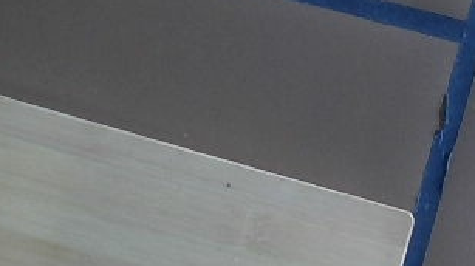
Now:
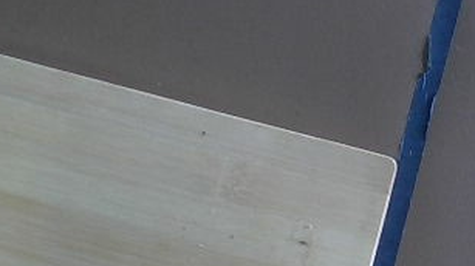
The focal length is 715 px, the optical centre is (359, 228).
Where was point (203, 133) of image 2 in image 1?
[228, 185]
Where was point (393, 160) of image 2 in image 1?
[411, 214]
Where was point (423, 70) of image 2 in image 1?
[440, 127]
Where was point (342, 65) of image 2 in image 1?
[363, 121]
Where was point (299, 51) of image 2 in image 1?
[321, 107]
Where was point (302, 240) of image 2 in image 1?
out of view
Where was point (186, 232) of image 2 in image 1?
out of view
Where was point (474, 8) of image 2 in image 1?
out of view
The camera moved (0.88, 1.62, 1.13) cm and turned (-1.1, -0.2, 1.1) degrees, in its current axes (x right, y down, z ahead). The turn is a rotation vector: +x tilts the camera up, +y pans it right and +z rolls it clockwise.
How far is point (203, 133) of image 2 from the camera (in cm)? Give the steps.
Match in image 1: (228, 185)
Lens distortion: small
Corrected for the turn = (228, 185) rotated by (1.1, 0.2, -1.1) degrees = (229, 174)
Parallax in y = 174 - 133 = 41 px
Pixels from centre = 174 - 228 = -54 px
Depth = (focal length * move down - pixels from centre * move ahead) / parallax = (715 * 1.62 - (-54) * 1.13) / 41 = (1158.3 - (-61.02)) / 41 = 1219.32 / 41 = 29.7 cm
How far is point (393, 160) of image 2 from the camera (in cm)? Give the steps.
Match in image 1: (411, 214)
Lens distortion: small
Corrected for the turn = (411, 214) rotated by (1.1, 0.2, -1.1) degrees = (413, 199)
Parallax in y = 199 - 160 = 39 px
Pixels from centre = 199 - 228 = -29 px
Depth = (focal length * move down - pixels from centre * move ahead) / parallax = (715 * 1.62 - (-29) * 1.13) / 39 = (1158.3 - (-32.77)) / 39 = 1191.07 / 39 = 30.5 cm
